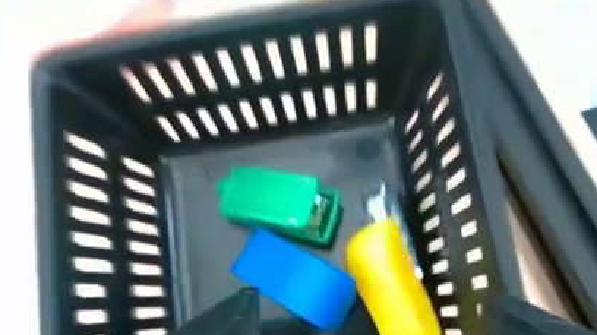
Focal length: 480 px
Question: To line the hand up with the yellow stapler, how far left or right, and how far up or down, in inches? Just the number. Positive means right and down.
Answer: 0, 1

Question: Distance the end effector must still advance to draw even with the yellow stapler, in inches? Just the number.
Answer: 1

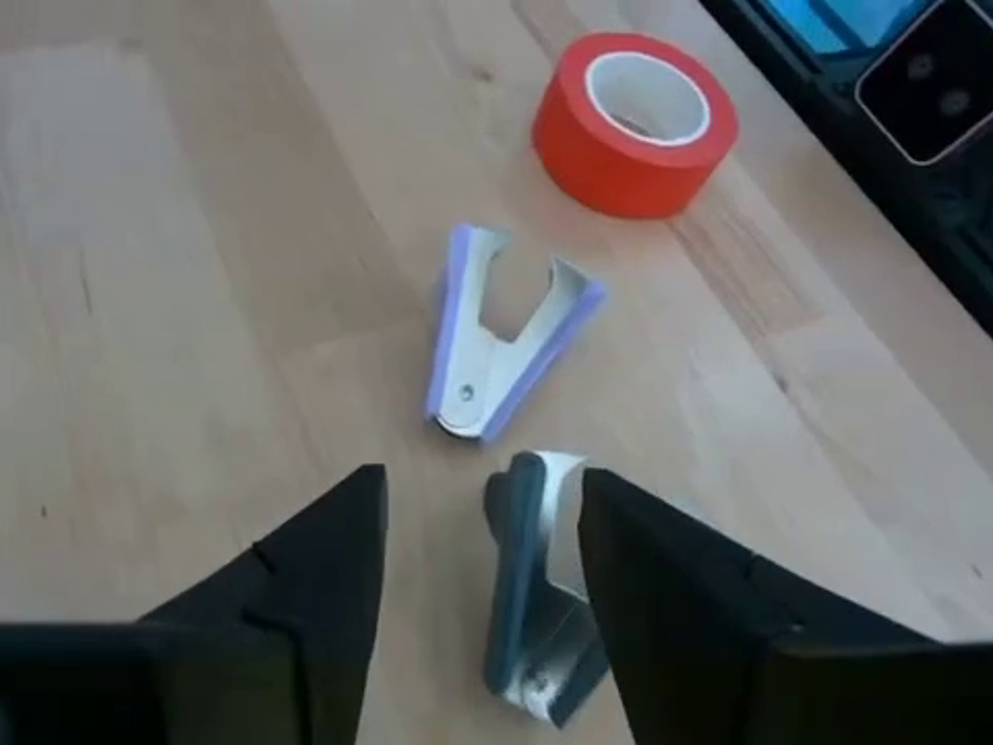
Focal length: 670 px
Question: To line the hand up with the dark stapler remover located at x=536, y=590, how far left or right, and how far up or down, in inches? Just the number. Count right and down as positive.
Answer: 1, 1

Question: Distance the end effector must still advance to draw even with the purple stapler remover located at x=489, y=340, in inches? Just the number.
Answer: 3

